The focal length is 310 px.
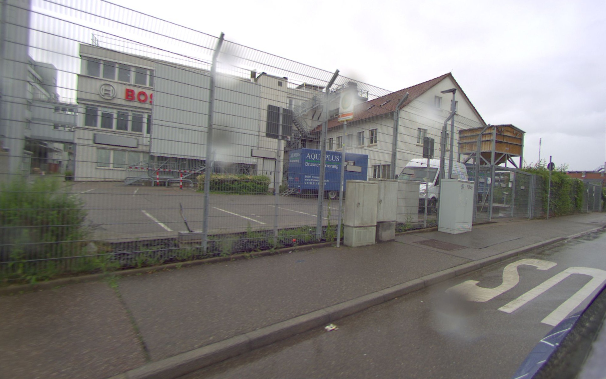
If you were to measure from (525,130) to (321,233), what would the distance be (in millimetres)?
19362

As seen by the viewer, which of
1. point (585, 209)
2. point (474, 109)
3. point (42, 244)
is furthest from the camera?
point (474, 109)

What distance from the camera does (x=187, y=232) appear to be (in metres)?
5.37

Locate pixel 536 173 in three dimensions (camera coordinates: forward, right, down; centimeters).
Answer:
(1528, 1158, -58)

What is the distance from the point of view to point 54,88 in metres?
3.78

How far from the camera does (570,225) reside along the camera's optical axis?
43.4ft

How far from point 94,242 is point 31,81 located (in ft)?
7.78

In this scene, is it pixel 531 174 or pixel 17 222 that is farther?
pixel 531 174

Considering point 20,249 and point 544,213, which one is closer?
point 20,249

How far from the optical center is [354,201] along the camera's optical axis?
675 cm

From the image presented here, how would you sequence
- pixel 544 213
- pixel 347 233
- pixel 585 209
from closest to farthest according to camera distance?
pixel 347 233, pixel 544 213, pixel 585 209

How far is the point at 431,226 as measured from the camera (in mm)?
9258

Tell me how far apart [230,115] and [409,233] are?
572 centimetres

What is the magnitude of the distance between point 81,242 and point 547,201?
20099 millimetres

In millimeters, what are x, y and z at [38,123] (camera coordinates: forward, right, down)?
(60516, -50375, -11634)

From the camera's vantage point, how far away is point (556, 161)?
1581cm

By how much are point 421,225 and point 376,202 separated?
9.19ft

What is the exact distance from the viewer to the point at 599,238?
1018cm

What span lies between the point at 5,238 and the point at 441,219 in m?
9.67

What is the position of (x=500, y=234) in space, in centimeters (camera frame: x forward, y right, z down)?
(911, 587, 137)

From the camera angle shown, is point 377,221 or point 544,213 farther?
point 544,213

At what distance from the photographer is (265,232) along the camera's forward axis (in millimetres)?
6473

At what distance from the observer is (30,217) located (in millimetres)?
3989
